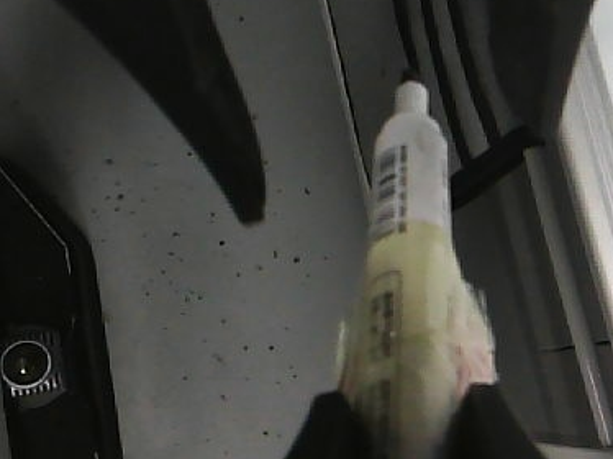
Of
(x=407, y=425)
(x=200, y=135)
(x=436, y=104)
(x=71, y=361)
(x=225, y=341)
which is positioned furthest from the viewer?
(x=225, y=341)

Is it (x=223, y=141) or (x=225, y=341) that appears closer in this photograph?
(x=223, y=141)

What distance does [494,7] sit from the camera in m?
0.140

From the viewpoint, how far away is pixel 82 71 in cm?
111.8

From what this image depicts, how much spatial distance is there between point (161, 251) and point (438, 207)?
3.141 ft

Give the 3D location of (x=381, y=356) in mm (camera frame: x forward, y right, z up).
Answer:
(113, 11, -18)

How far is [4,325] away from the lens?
34.02 inches

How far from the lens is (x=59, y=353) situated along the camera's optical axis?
87.1 cm

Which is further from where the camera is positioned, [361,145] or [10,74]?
[10,74]

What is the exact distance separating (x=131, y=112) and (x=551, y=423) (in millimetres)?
817

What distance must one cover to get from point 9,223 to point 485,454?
89.8 centimetres

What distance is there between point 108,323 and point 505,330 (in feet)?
2.195

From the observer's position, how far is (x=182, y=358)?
1.042 meters

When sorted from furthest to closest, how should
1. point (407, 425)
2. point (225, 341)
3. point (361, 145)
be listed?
point (225, 341), point (361, 145), point (407, 425)

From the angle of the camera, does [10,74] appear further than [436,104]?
Yes

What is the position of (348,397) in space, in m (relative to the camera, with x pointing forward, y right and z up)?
(0.110, 0.006, -0.023)

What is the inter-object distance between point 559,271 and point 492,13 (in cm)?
26.6

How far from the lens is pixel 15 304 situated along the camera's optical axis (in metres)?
0.885

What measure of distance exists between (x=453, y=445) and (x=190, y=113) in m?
0.061

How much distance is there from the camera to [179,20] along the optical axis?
108 millimetres

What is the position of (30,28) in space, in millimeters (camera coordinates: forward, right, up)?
(1122, -362, 266)

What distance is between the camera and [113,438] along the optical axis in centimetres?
96.5

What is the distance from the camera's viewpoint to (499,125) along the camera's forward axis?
0.414m
